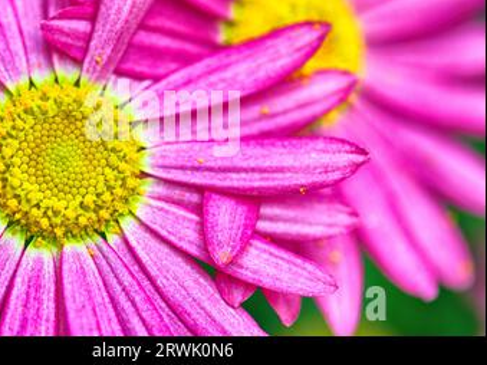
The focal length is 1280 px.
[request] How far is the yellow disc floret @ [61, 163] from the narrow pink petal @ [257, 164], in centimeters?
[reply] 1.9 cm
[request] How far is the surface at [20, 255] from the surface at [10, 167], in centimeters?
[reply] 0.8 cm
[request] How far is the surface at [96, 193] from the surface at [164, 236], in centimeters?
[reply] 0.8 cm
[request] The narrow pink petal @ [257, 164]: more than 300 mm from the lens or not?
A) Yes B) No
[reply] B) No
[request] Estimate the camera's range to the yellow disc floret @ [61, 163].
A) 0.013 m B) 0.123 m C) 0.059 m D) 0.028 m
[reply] B) 0.123 m
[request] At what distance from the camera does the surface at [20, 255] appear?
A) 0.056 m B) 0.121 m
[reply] B) 0.121 m
